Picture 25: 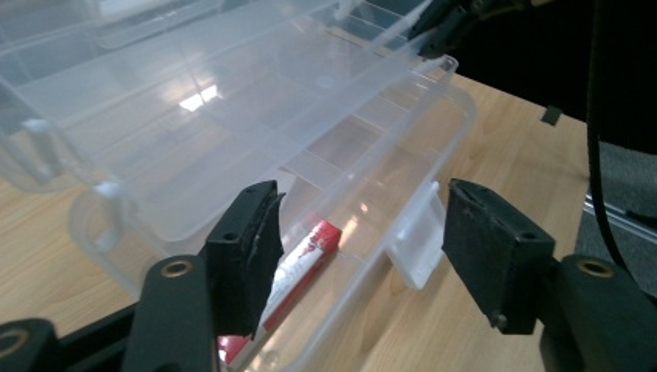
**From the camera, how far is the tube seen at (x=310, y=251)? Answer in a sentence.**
Its depth is about 29.3 cm.

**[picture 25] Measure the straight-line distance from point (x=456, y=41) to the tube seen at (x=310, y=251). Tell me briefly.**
Roughly 19.9 cm.

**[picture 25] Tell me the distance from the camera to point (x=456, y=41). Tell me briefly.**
23.6 cm from the camera.

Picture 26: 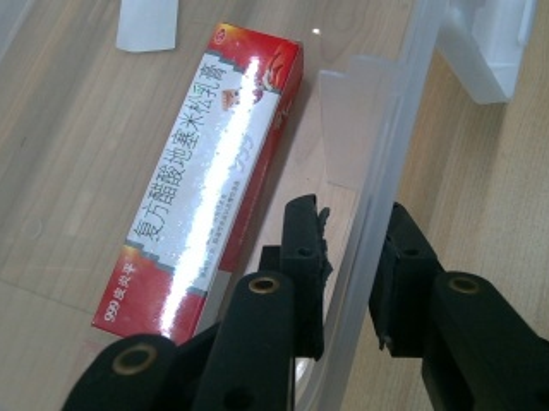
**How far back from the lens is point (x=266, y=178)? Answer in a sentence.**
I'd estimate 18.1 cm.

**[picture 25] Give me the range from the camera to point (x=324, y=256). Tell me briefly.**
Roughly 30.4 cm.

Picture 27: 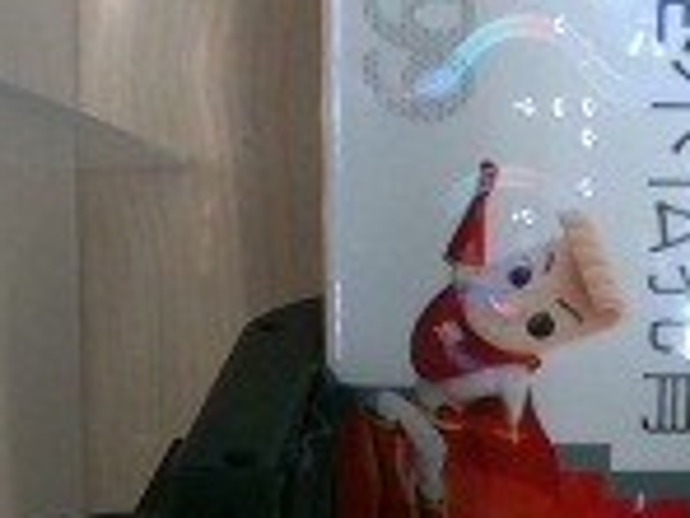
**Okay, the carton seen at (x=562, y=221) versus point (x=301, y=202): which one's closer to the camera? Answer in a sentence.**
The carton seen at (x=562, y=221) is closer.

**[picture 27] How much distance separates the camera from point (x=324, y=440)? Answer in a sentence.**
The camera is 7.4 cm from point (x=324, y=440).

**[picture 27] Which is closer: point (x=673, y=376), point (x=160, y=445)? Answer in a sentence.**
The nearer one is point (x=673, y=376).

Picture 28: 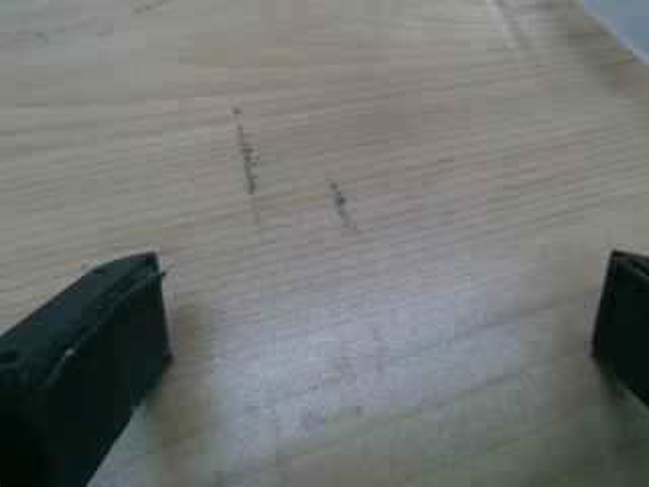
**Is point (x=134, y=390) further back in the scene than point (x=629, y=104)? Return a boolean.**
False

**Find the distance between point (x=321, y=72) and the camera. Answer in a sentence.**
That's 13.4 cm.

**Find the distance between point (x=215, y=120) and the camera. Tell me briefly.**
Around 12.7 cm.

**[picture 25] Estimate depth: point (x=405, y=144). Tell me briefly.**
Around 43.3 cm.

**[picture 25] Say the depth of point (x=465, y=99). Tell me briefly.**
Maybe 33.2 cm.

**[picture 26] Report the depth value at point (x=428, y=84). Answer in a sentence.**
Its depth is about 18.3 cm.

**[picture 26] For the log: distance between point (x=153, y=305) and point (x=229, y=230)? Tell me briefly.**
Around 4.2 cm, point to point.

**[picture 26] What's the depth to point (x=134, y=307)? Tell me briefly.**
Approximately 15.2 cm.

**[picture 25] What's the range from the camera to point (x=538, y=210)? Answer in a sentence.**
It's 37.6 cm away.

